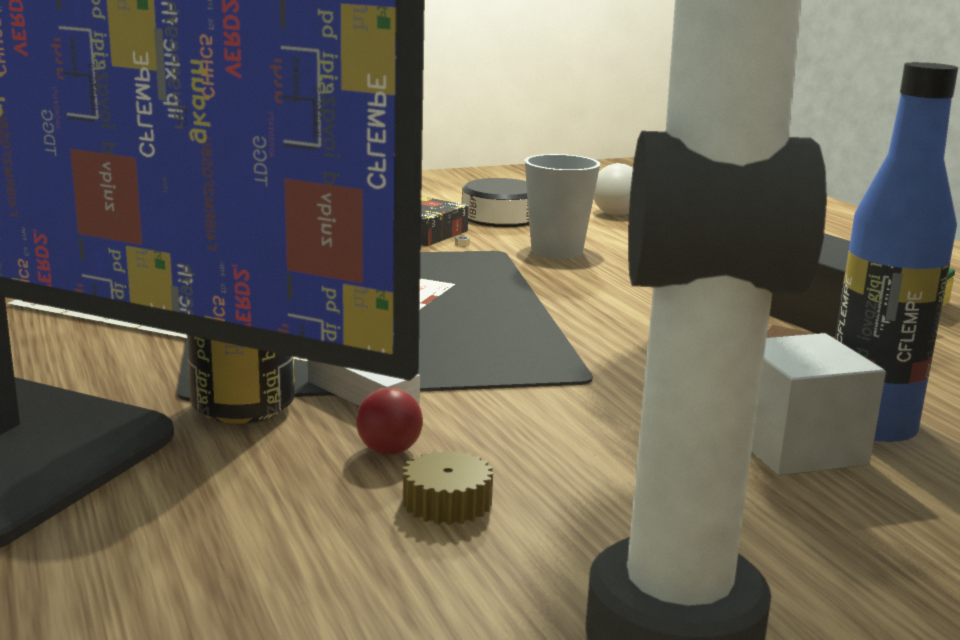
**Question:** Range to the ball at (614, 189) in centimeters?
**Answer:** 118.5 centimetres.

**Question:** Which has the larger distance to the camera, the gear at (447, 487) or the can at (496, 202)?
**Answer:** The can.

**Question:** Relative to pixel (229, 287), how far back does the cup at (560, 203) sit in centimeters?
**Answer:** 50.8 centimetres.

